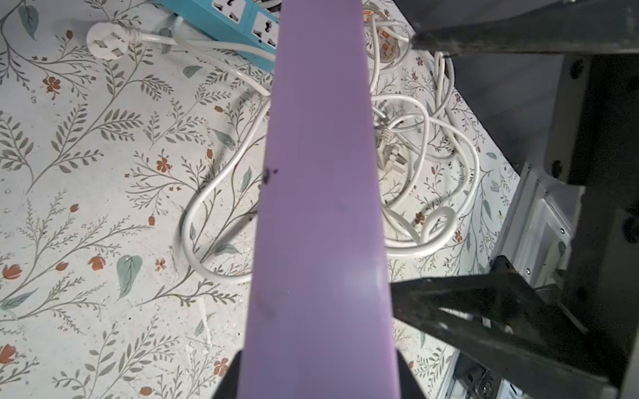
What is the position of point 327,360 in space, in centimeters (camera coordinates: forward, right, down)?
(7.6, 0.1, 2.8)

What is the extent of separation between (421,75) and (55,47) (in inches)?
19.73

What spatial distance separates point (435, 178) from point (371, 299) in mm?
520

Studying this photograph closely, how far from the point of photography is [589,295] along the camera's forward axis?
0.15 meters

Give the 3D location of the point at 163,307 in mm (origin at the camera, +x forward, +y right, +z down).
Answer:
(339, -136, 86)

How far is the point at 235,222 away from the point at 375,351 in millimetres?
327

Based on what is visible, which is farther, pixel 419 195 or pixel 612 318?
pixel 419 195

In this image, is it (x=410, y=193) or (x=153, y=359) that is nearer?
(x=153, y=359)

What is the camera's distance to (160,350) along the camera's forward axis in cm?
33.2

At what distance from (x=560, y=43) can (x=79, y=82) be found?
371 millimetres

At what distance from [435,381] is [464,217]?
22.2 centimetres

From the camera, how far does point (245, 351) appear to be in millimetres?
76

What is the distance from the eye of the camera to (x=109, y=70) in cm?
34.8

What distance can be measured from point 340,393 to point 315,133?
0.191 feet

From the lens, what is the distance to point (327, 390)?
0.241 feet

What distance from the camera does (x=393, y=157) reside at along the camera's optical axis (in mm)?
530

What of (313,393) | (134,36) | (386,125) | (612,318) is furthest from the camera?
(386,125)

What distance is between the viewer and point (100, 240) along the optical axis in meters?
0.32

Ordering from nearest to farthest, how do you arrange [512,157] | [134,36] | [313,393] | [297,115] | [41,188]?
[313,393] < [297,115] < [41,188] < [134,36] < [512,157]

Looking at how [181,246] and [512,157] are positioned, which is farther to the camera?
[512,157]

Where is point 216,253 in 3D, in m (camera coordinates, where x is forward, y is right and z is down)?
(0.373, -0.101, 0.047)

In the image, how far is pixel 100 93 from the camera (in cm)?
34.1

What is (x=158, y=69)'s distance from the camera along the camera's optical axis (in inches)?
14.77
